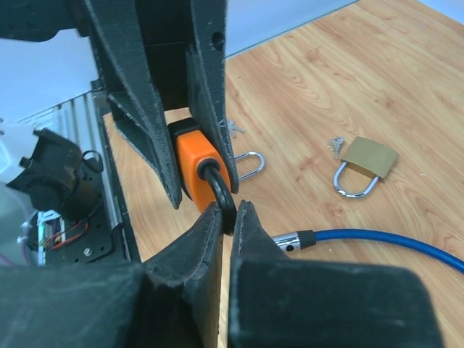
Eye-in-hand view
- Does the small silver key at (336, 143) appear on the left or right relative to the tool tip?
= right
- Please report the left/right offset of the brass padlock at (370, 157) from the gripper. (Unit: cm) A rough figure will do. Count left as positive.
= -20
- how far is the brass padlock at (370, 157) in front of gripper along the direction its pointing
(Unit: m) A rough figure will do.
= 0.22
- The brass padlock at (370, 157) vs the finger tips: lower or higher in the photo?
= Higher
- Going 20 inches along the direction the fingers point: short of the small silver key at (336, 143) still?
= No
